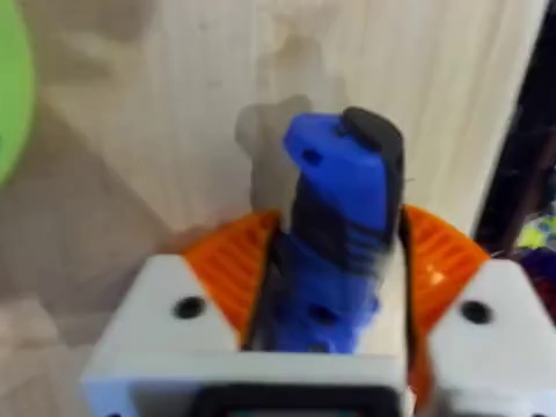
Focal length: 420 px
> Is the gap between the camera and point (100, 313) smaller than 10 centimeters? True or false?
false
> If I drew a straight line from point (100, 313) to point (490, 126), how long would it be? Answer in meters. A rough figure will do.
About 0.34 meters.
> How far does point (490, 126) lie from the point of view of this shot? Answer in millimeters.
I'd estimate 364 millimeters.
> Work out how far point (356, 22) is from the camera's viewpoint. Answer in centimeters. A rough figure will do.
19 centimeters or so.
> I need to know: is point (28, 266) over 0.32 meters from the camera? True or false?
false
